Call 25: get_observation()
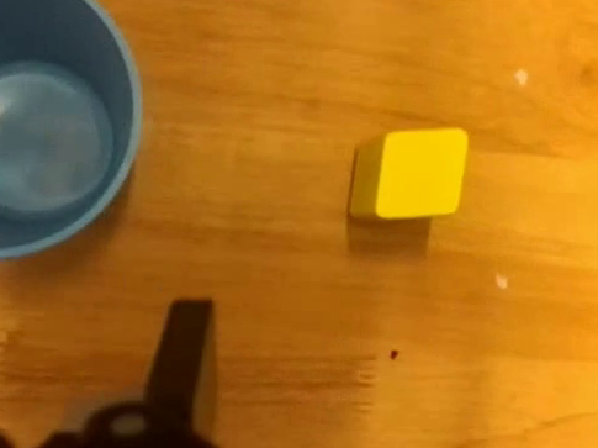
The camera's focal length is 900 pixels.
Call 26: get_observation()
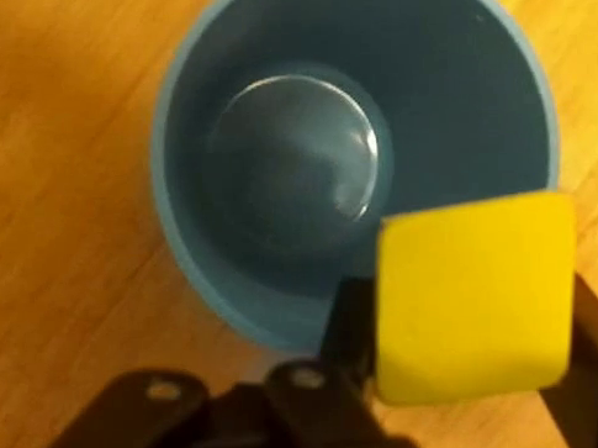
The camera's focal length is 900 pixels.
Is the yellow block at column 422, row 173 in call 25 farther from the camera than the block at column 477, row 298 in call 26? yes
